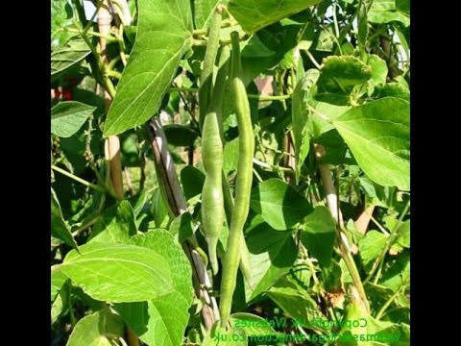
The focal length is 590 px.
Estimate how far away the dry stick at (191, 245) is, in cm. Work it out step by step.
Edge pixels: (151, 121), (214, 323)
True span ≈ 30.8 cm
Span in the image = √((214 - 151)² + (323 - 121)²) = 212 px
Distance = focal length × true span / span in the image = 590 × 30.8 / 212 = 85.7 cm
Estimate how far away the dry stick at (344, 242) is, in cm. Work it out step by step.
Edge pixels: (320, 145), (361, 311)
True span ≈ 28.3 cm
Span in the image = √((361 - 320)² + (311 - 145)²) = 171 px
Distance = focal length × true span / span in the image = 590 × 28.3 / 171 = 97.6 cm
